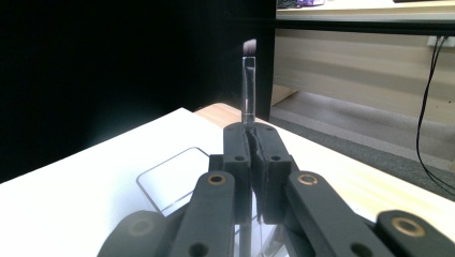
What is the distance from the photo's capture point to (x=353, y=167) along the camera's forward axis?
13.28 inches

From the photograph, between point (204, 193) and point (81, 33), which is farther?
point (81, 33)

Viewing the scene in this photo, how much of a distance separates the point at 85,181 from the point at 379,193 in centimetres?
41.0

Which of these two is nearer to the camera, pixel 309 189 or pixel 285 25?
pixel 309 189

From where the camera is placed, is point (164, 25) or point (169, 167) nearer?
point (169, 167)

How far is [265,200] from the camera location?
0.266 ft

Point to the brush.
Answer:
(248, 84)

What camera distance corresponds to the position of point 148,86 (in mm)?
810

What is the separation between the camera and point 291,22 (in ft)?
3.226

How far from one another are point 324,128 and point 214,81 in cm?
91.1

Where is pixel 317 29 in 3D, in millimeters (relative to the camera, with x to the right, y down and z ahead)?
(356, -393, 921)

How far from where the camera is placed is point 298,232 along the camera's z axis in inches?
2.69

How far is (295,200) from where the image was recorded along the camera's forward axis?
0.215 ft

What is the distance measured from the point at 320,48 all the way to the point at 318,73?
0.144 m

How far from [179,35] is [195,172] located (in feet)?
2.459

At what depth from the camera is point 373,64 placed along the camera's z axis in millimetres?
1151

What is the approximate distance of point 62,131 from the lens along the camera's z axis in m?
0.683

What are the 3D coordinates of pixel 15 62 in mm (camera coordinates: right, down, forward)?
(-517, -160, 566)
